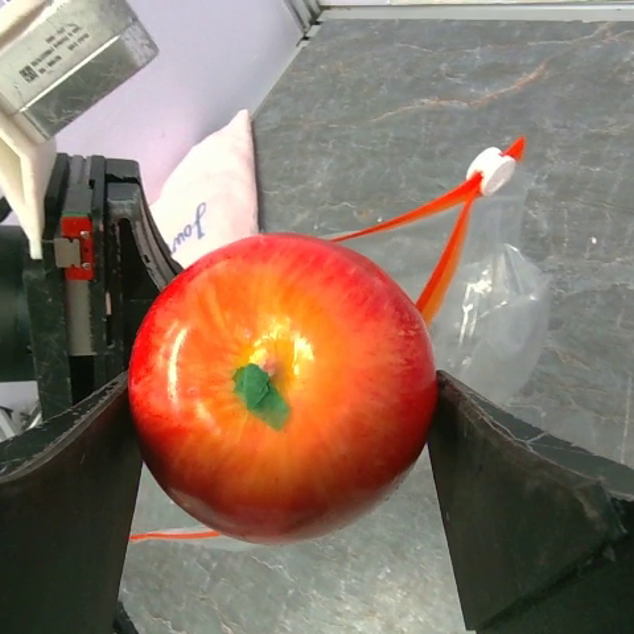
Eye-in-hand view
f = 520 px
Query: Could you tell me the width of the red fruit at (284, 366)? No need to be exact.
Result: 3in
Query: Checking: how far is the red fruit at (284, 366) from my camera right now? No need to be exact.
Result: 4in
